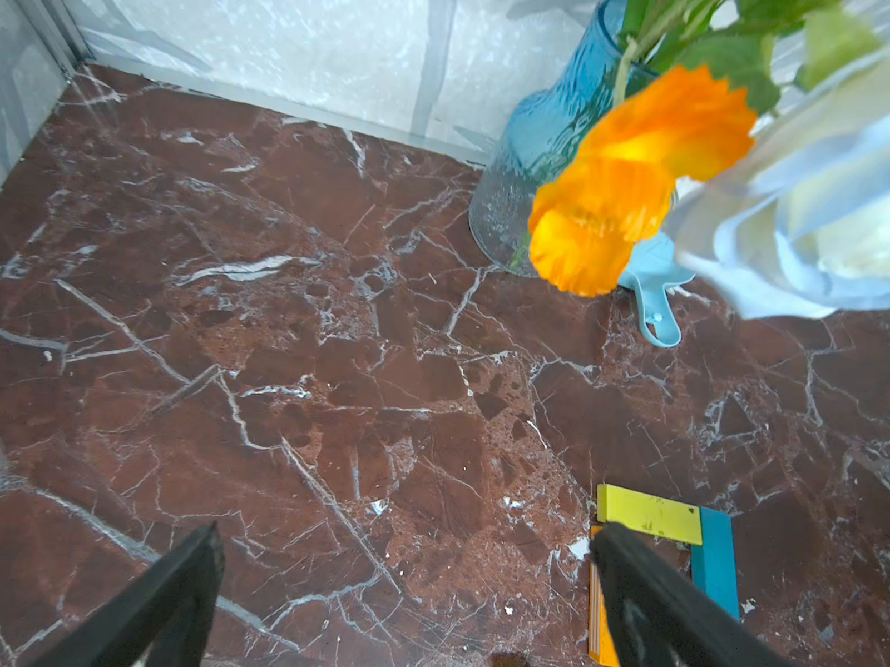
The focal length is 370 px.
- Check the distance from my fingertips to the yellow bar seen at <650, 515>. Give it in millimeters. Answer in a sentence.
- Distance from the claw tips to the yellow bar seen at <650, 515> is estimated at 318 mm.
- Relative to the claw's center line in the wrist camera, how far up or down is the teal bar seen at <713, 557>? Give it in millimeters. Answer in a sentence.
- Viewed through the wrist-mounted camera, the teal bar seen at <713, 557> is displaced vertically from the gripper's boresight by 214 mm down.
- Please report the left/right offset of the teal bar seen at <713, 557> from the gripper. Give it in millimeters. Answer in a sentence.
- Measured sideways from the fingers, the position of the teal bar seen at <713, 557> is 258 mm to the right.
- Tell me whether the jaws would still fall short of the teal bar seen at <713, 557> once pushed 200 mm along their axis.
- Nope.
